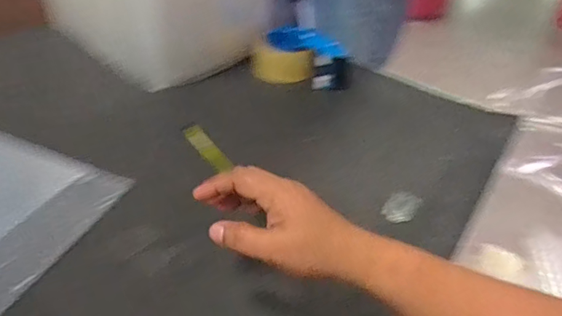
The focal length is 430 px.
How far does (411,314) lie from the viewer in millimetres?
287

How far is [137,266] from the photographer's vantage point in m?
0.412

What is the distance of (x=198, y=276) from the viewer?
412 mm

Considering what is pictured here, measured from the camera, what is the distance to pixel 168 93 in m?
0.677

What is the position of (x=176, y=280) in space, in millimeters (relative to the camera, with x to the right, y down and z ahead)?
(-99, 116, 407)

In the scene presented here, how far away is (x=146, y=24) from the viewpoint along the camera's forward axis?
651mm

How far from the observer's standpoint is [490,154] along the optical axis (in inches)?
24.76

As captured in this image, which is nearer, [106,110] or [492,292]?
[492,292]

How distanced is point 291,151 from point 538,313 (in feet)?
1.549

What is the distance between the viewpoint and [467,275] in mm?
292

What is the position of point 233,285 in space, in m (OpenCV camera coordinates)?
(-0.045, 0.121, 0.406)

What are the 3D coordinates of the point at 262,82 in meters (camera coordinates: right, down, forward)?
(-0.031, -0.124, 0.704)

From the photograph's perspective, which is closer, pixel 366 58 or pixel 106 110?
pixel 106 110

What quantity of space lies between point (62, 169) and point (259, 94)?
1.069 ft

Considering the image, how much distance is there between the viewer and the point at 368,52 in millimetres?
826

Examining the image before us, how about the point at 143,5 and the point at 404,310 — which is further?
the point at 143,5

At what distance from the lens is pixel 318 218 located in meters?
0.298

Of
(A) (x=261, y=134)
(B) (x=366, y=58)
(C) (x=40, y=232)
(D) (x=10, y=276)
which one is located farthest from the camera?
(B) (x=366, y=58)

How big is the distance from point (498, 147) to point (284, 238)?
48.2cm

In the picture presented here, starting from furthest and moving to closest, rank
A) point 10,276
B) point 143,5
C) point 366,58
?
1. point 366,58
2. point 143,5
3. point 10,276

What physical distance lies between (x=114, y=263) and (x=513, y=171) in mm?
981

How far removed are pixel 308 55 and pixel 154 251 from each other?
0.409 m

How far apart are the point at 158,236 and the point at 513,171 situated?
937 mm
